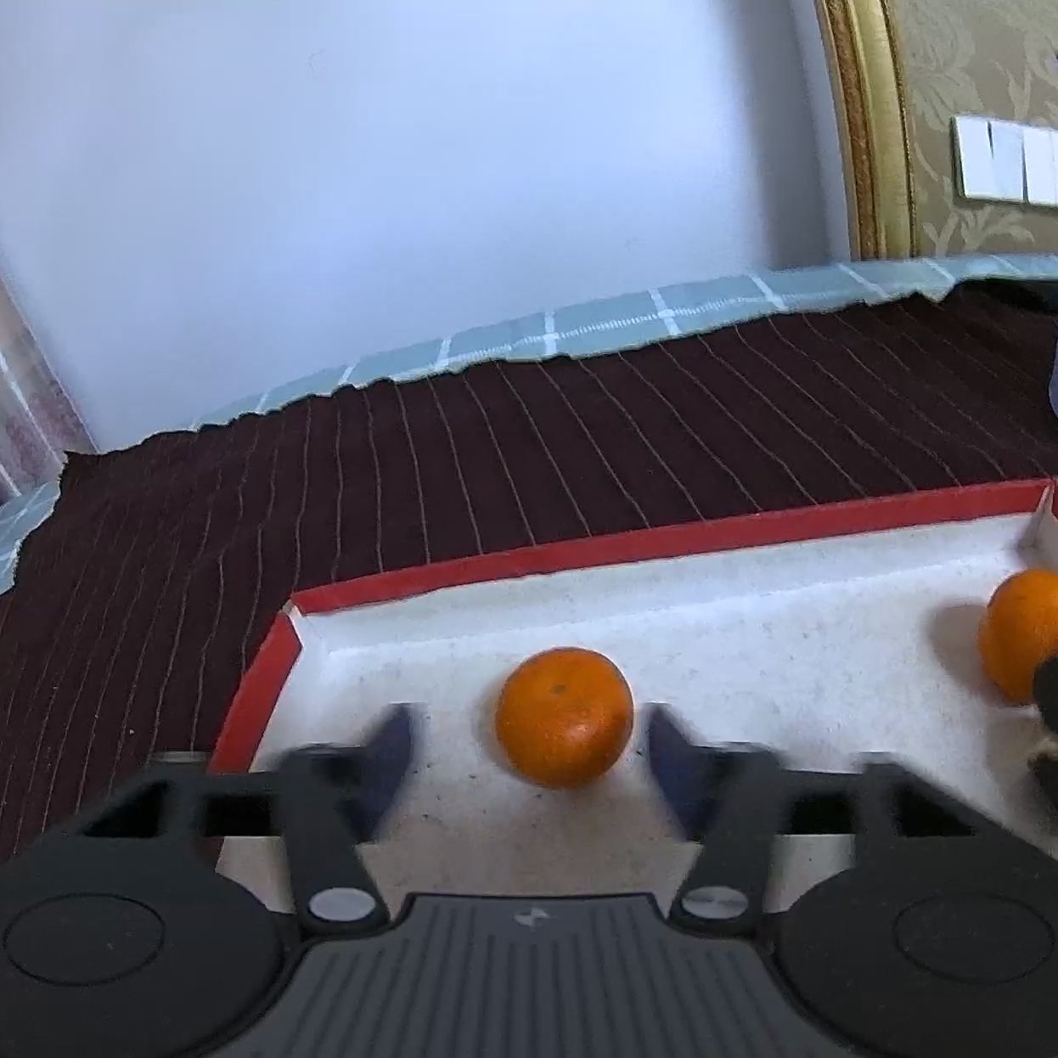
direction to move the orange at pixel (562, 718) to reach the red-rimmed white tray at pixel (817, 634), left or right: right
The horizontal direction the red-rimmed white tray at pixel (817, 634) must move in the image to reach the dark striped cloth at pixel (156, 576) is left.
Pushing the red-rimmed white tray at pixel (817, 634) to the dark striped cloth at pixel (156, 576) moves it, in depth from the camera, farther
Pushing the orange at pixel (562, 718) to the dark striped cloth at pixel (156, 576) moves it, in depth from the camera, farther
